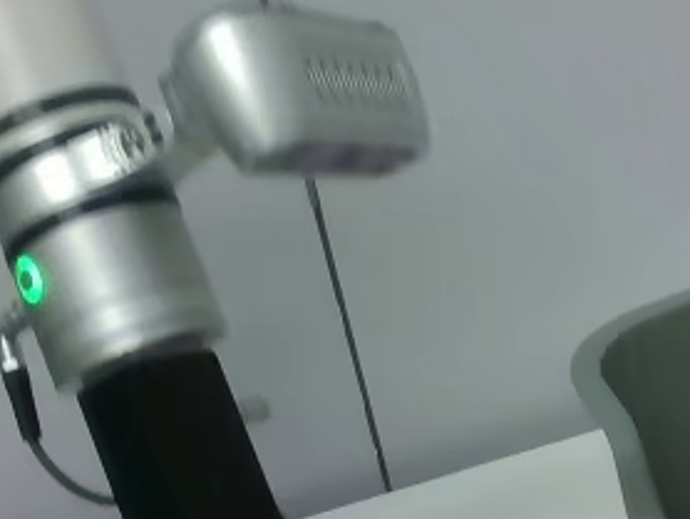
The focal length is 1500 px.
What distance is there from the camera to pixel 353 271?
2.634 ft

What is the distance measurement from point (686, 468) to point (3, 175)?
0.857 feet

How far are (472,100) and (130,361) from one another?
0.377m

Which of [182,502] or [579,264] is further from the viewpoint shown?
[579,264]

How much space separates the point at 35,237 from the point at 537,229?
1.328 feet

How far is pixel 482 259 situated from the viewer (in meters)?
0.812

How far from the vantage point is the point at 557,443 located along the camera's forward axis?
829 mm

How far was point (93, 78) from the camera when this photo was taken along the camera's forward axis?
0.473 metres

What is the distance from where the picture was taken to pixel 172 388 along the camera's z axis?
1.464ft

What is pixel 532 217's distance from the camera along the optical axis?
0.808 metres

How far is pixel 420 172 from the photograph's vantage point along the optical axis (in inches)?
31.06

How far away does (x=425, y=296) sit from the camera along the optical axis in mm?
814

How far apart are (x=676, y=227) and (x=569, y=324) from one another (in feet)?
0.255

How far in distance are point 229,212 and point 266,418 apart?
0.401 feet

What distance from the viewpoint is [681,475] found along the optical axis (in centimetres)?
54.2

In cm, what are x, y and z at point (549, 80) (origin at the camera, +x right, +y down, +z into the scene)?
(10.6, -9.2, 78.3)

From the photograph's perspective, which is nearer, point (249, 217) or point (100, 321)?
point (100, 321)

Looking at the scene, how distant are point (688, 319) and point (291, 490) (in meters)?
0.367

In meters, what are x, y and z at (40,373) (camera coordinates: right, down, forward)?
(-0.161, 0.061, 0.792)

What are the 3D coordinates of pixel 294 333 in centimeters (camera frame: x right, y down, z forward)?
(-2.7, 4.0, 81.0)
